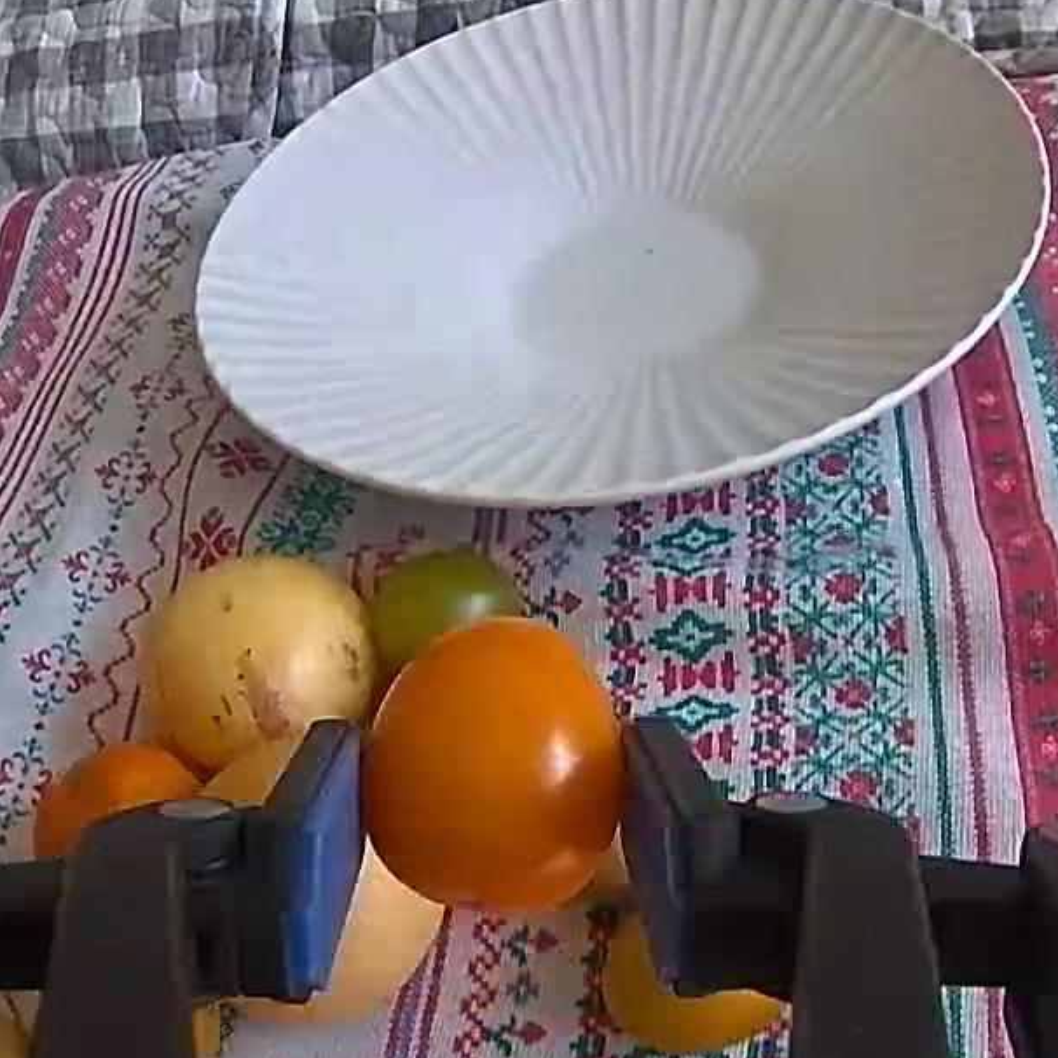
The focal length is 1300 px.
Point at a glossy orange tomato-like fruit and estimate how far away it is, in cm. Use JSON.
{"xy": [494, 756], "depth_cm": 13.5}
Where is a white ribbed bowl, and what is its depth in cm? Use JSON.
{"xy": [610, 243], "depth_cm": 35.2}
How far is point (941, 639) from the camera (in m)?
0.237
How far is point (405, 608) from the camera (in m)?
0.255
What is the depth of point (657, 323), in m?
0.325
